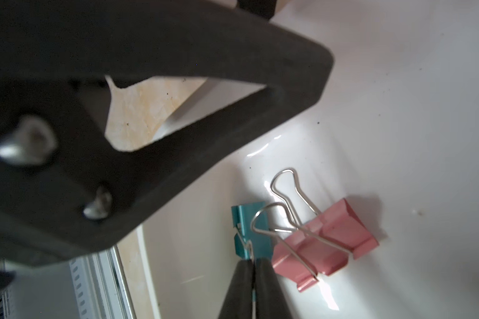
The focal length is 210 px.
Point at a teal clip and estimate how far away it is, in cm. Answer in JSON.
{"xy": [244, 212], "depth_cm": 13.9}
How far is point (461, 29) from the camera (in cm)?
9.0
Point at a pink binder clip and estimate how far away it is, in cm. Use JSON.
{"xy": [334, 236], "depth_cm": 11.2}
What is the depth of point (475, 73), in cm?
8.8
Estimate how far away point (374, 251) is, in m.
0.110
